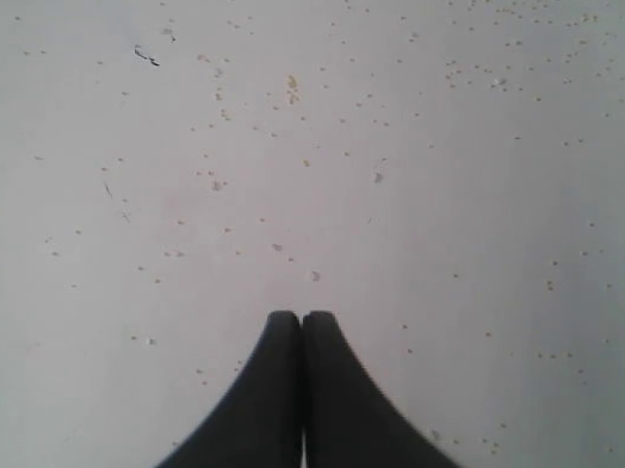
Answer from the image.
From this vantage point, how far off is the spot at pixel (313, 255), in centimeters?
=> Approximately 28.6 cm.
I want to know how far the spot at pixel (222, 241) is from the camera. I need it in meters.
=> Approximately 0.283 m.
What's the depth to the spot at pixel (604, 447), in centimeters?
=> Approximately 29.1 cm.
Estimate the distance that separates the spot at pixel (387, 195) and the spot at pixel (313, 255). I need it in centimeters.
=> Approximately 4.8 cm.
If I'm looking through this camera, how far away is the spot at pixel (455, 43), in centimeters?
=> Approximately 30.6 cm.
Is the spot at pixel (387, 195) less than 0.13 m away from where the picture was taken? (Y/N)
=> N.
